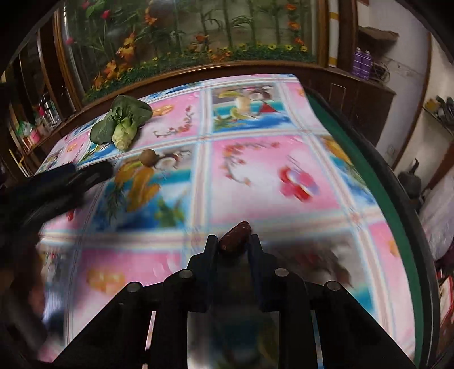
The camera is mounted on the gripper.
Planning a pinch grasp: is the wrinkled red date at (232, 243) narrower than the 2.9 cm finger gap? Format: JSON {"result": true}
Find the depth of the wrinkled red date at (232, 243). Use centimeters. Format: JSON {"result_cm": 12.0}
